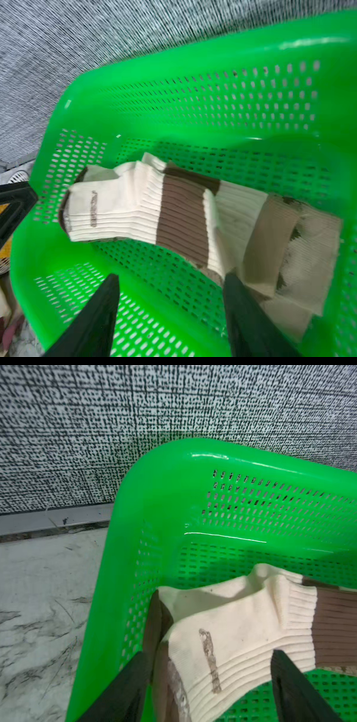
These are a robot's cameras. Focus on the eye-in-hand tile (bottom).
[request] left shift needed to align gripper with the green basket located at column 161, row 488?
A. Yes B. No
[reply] A
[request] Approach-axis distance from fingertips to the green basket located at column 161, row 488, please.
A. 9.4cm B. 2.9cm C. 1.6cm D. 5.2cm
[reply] A
